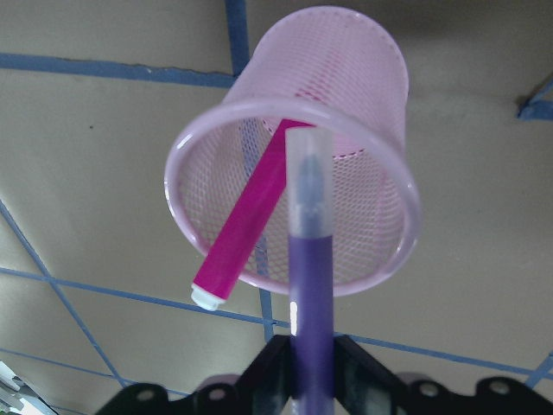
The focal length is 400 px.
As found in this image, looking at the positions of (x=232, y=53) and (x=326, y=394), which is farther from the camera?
(x=232, y=53)

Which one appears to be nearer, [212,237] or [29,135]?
[212,237]

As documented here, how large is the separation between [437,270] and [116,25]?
0.252 meters

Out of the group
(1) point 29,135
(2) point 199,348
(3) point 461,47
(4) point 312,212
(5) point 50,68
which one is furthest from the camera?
(2) point 199,348

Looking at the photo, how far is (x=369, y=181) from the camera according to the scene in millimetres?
183

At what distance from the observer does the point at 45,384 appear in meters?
0.693

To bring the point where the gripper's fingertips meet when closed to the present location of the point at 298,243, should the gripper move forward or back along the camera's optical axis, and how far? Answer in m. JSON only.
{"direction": "back", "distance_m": 0.036}

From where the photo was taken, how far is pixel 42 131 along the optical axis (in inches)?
10.85

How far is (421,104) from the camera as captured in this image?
0.662 ft

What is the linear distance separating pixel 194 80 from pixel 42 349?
53.8 centimetres

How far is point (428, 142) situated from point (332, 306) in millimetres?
126

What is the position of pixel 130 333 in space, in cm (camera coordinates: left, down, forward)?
(17.6, 14.8, 46.8)

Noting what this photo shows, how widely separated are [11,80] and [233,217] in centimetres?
20.0

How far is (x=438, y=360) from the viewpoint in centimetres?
35.9

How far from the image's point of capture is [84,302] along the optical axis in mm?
440

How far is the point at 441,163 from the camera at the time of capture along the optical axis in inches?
8.76

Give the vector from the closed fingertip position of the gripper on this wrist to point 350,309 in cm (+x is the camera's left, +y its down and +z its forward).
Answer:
(-4.7, 2.8, 17.6)

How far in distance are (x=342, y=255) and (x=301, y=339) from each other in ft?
0.161

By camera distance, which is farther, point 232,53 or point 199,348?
point 199,348

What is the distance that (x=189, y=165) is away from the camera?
0.142 metres

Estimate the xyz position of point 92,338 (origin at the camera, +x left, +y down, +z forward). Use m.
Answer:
(0.236, 0.166, 0.503)

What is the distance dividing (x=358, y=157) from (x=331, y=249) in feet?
0.279

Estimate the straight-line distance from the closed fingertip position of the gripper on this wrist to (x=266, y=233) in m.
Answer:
0.051

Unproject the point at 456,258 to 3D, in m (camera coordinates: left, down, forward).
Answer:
(-0.119, 0.035, 0.269)

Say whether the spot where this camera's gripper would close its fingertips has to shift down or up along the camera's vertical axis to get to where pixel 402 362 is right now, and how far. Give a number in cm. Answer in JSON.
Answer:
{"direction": "down", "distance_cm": 8.8}

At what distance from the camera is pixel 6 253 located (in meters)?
0.403

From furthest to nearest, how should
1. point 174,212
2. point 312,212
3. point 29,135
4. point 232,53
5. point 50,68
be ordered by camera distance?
point 29,135 → point 50,68 → point 232,53 → point 174,212 → point 312,212
